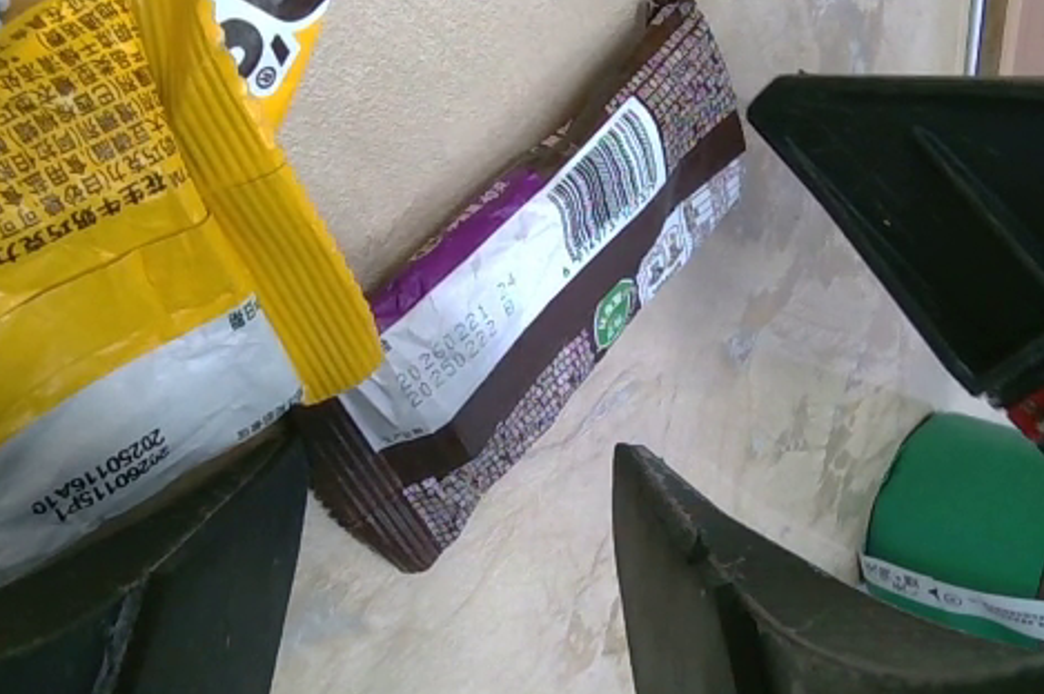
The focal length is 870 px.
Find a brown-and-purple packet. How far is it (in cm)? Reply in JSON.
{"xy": [519, 296], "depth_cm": 16.2}
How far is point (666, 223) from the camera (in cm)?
19.1
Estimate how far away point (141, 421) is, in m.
0.099
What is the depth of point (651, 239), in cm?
18.8
